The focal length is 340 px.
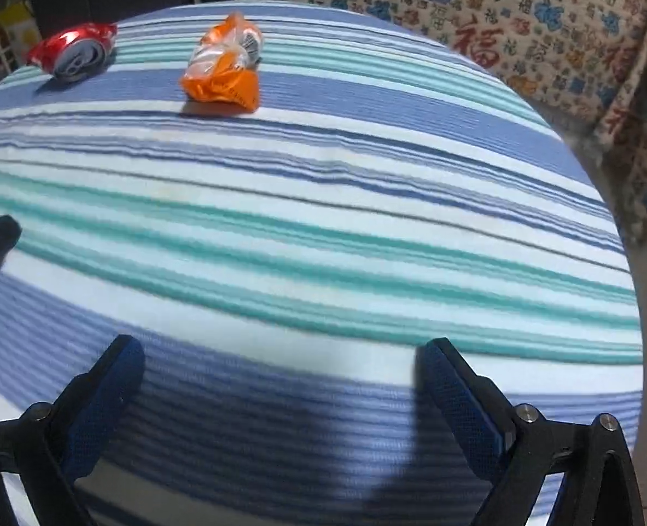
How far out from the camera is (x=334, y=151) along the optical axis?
182 mm

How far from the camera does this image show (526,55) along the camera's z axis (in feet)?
1.937

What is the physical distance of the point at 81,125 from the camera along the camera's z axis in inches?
7.27

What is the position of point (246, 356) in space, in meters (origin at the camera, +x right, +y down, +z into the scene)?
(-0.028, 0.035, 0.119)

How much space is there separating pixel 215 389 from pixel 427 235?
0.116m

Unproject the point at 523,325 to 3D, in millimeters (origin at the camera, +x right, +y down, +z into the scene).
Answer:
(94, 30, 136)

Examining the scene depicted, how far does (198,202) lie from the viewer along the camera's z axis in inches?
6.06

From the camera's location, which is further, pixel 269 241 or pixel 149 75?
pixel 149 75

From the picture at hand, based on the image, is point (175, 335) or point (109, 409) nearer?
point (109, 409)

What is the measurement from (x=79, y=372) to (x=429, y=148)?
219 mm

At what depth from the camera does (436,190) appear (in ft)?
0.571

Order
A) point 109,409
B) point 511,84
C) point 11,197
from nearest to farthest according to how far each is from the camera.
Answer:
point 109,409 → point 11,197 → point 511,84

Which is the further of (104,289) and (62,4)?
(62,4)

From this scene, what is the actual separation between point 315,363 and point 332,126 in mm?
141

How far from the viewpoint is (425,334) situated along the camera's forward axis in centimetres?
13.0

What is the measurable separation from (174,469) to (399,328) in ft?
0.326

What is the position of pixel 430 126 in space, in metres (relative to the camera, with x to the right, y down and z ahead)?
(0.074, -0.090, 0.207)

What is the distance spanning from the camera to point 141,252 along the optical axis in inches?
5.37

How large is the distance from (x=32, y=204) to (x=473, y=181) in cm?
26.5

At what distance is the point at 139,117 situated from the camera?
0.621ft

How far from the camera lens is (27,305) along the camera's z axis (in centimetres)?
11.4

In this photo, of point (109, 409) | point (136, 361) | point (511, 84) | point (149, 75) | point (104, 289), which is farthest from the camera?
point (511, 84)

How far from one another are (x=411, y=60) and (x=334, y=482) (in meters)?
0.323
